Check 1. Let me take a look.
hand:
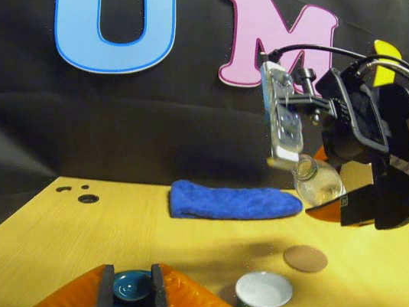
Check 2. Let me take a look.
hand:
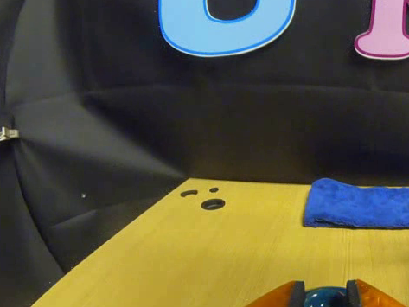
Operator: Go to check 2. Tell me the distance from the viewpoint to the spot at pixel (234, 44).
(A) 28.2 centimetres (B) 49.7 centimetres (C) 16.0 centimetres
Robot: (B)
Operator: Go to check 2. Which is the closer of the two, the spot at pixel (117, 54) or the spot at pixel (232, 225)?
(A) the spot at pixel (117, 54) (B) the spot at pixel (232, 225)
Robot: (B)
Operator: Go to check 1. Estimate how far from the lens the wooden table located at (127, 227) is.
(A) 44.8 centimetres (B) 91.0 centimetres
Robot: (A)
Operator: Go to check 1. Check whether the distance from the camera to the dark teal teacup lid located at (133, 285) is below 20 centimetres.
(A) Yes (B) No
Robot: (A)
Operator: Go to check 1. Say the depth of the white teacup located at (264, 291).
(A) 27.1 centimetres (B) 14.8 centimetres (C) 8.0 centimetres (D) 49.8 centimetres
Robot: (A)
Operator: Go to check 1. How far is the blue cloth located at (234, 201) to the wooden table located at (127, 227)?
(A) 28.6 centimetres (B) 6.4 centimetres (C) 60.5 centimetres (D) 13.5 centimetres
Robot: (A)
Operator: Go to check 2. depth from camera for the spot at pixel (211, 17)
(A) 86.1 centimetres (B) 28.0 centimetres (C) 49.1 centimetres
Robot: (C)
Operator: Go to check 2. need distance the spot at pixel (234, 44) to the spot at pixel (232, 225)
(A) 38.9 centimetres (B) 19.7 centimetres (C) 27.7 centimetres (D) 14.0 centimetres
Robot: (A)
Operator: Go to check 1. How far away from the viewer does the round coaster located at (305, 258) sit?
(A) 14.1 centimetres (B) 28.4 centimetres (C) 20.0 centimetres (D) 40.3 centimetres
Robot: (D)
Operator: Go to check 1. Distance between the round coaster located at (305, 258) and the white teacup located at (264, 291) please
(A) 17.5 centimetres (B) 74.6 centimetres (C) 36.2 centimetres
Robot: (A)
